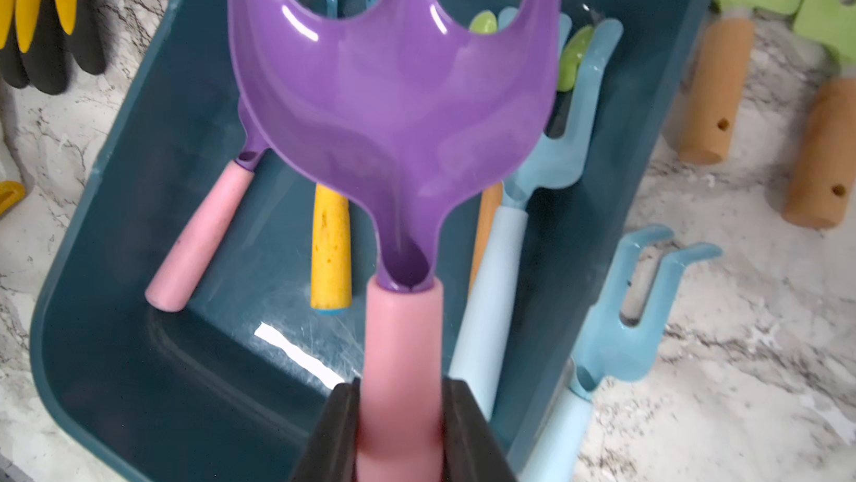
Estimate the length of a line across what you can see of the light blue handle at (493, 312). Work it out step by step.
Real size ≈ 2.3 cm
Edges: (466, 306), (511, 316)
Size in pixels = √((511 − 466)² + (316 − 306)²) = 46 px
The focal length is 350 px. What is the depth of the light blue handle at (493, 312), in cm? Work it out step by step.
Depth = focal length × real size / size in pixels = 350 × 2.3 / 46 = 17.5 cm
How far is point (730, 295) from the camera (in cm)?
21.0
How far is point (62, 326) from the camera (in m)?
0.188
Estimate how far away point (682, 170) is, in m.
0.219
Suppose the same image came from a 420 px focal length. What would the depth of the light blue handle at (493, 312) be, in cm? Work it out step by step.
Depth = focal length × real size / size in pixels = 420 × 2.3 / 46 = 21.0 cm
